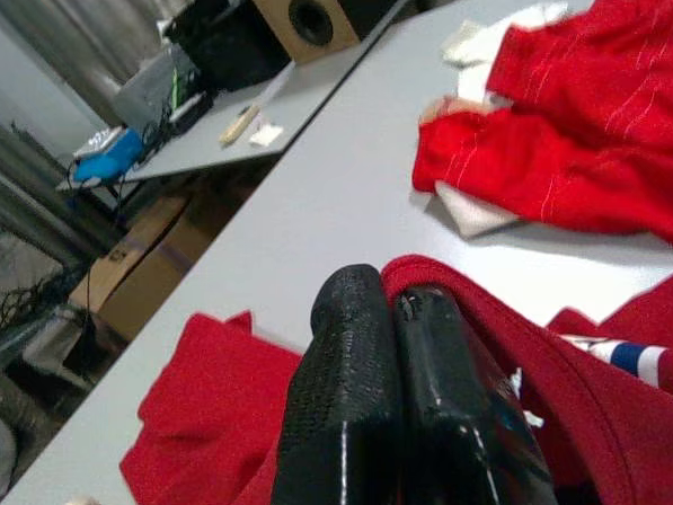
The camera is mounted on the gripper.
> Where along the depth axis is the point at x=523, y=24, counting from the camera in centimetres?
Approx. 57.9 centimetres
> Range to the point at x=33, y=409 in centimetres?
Approx. 116.2 centimetres
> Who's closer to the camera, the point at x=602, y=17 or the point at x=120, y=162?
The point at x=602, y=17
